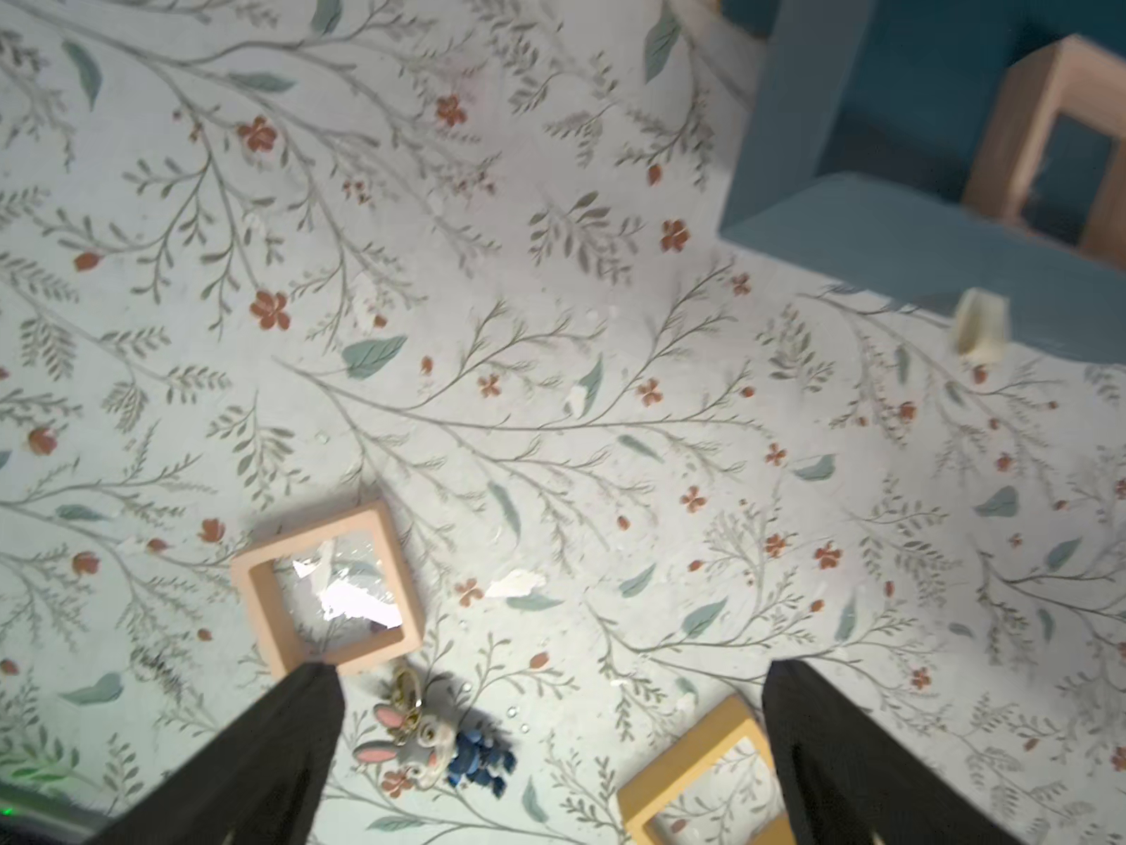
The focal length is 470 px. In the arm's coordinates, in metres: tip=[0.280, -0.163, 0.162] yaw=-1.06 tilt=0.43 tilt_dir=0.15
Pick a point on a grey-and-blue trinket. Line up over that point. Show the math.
Grey-and-blue trinket: at (433, 738)
Where the gripper would land: (518, 499)
Gap right in the picture ≈ -0.042 m
Gap up in the picture ≈ -0.101 m
Picture right, in the arm's axes = (cos(yaw), sin(yaw)) = (cos(-1.06), sin(-1.06)) = (0.489, -0.872)
Picture up, in the arm's axes = (-sin(yaw), cos(yaw)) = (0.872, 0.489)
Move = gap right × picture right + gap up × picture up = -0.042 × (0.489, -0.872) + (-0.101) × (0.872, 0.489) = (-0.109, -0.013) m
Goal = tip + move = (0.280, -0.163) + (-0.109, -0.013) = (0.171, -0.176) m
Distance to move = √((-0.109)² + (-0.013)²) = 0.110 m
Lined up already (within 0.02 m)? 0.110 ≥ 0.02, so no
